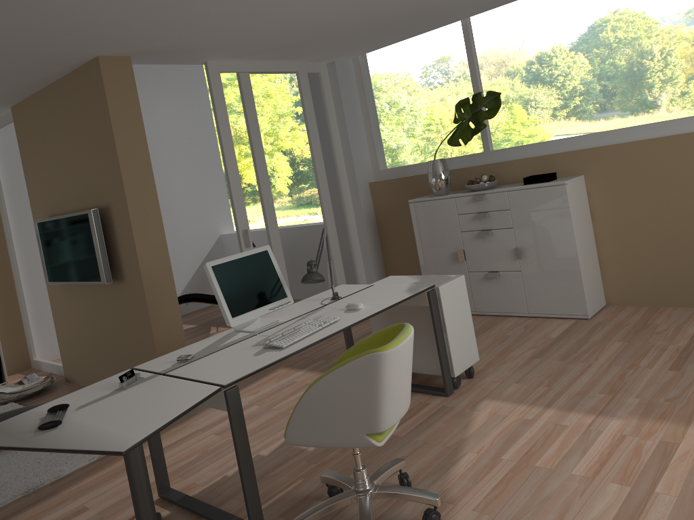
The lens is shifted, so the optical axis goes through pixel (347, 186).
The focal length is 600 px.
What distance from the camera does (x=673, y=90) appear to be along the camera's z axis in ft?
14.6

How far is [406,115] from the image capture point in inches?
240

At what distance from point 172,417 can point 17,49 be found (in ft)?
9.01

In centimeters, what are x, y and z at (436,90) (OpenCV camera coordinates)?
(87, -93, 580)

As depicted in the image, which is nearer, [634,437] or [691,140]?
[634,437]

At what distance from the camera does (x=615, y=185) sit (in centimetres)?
471

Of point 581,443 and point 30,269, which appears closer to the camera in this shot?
point 581,443

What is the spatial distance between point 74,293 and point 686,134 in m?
5.09

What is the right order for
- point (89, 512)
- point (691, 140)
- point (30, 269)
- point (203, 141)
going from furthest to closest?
point (203, 141), point (30, 269), point (691, 140), point (89, 512)

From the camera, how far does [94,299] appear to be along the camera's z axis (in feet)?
16.3

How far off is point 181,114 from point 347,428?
650 cm

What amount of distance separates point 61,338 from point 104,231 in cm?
159

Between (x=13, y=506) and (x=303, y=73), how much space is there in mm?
4199

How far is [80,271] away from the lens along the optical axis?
477 cm

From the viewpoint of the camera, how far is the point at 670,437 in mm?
2766

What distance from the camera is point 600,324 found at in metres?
4.47

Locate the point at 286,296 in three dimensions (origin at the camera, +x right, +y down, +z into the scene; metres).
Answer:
(-0.36, 0.66, 3.54)

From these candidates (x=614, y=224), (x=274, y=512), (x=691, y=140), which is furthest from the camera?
(x=614, y=224)

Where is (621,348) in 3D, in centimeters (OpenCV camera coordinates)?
(181, 107, 394)

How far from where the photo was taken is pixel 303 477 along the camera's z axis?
3.02m

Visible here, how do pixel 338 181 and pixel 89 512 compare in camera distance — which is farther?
pixel 338 181

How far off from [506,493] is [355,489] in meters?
0.65

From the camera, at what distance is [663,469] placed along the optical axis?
2.53 m
